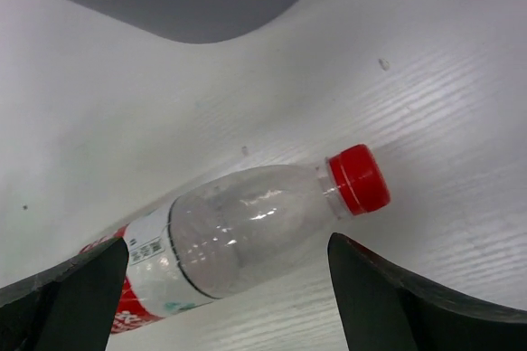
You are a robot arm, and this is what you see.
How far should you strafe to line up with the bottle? 0.7 cm to the right
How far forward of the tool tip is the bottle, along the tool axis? Roughly 2.3 cm
